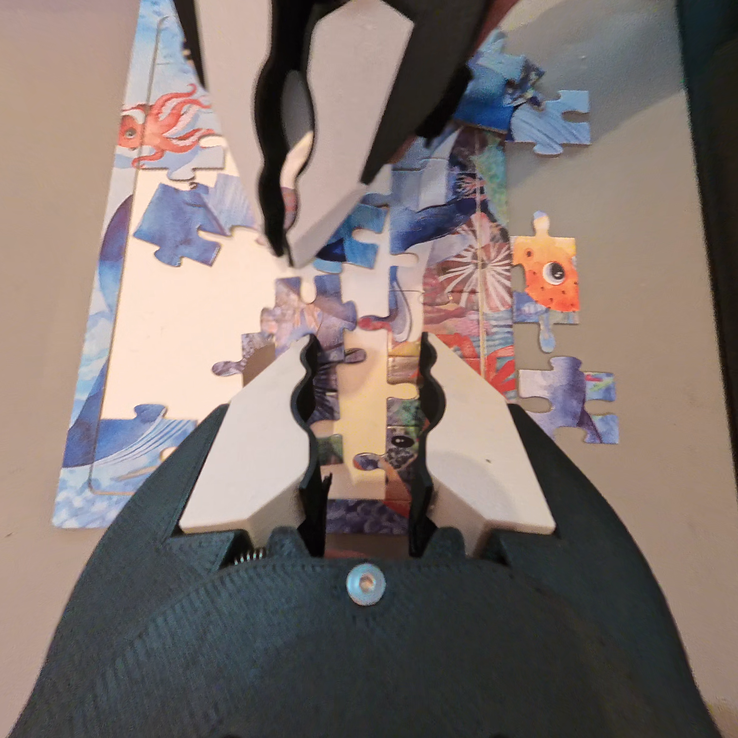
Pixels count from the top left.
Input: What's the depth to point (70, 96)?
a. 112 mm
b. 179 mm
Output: b
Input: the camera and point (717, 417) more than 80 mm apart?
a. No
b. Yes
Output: b
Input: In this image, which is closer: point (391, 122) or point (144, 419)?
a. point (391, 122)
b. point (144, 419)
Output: a
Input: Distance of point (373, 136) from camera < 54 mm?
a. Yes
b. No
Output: b
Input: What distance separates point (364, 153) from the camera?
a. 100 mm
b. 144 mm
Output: a
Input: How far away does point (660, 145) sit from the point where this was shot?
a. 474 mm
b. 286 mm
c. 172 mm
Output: c
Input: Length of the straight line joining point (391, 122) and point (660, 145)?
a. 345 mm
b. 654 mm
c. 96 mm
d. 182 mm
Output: d
